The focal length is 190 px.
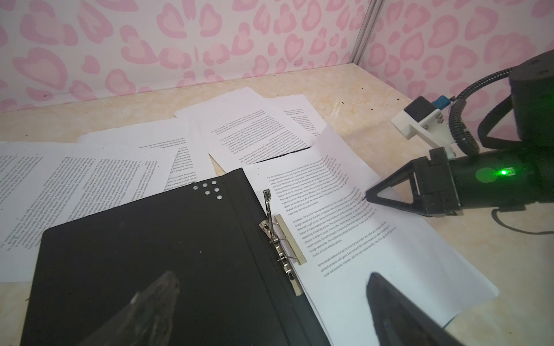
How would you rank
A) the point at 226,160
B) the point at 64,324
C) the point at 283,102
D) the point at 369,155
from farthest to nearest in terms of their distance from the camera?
1. the point at 283,102
2. the point at 369,155
3. the point at 226,160
4. the point at 64,324

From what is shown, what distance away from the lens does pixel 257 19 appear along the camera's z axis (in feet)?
1.710

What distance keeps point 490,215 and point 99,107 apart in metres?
0.789

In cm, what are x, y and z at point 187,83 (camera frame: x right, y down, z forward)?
(-22.7, -23.1, 53.5)

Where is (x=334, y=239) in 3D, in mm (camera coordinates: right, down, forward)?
(94, 91, 281)

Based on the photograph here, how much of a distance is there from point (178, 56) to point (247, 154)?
0.323 metres

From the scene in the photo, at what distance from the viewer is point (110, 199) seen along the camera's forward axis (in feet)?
0.945

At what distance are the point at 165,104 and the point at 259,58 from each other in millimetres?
311

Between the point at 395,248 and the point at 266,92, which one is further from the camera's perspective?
the point at 266,92

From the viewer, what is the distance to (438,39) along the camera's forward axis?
0.553 meters

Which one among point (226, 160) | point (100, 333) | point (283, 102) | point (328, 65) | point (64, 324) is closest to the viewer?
point (100, 333)

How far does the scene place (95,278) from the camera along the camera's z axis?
222 millimetres

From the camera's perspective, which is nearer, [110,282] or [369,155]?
[110,282]

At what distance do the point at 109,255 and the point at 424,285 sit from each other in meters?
0.406

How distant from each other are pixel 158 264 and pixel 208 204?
0.306 feet

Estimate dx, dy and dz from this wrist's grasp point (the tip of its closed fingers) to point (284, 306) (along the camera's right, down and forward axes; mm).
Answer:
(18, 94, 132)

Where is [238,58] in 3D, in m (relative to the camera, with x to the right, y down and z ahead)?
(-0.091, -0.310, 0.561)

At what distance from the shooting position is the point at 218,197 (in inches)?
12.06

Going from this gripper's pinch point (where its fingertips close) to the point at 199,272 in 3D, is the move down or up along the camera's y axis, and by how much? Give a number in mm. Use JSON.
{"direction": "down", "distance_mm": 64}

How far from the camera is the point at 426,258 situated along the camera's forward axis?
279 millimetres

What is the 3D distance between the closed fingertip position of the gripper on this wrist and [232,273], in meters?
0.168

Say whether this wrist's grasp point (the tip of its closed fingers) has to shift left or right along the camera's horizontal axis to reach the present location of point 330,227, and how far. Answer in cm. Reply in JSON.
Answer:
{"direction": "right", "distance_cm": 9.2}

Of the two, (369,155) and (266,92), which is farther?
(266,92)

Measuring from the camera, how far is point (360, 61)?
75.5cm

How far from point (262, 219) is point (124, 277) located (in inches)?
7.01

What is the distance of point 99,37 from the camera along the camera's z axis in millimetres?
400

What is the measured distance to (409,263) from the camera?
272mm
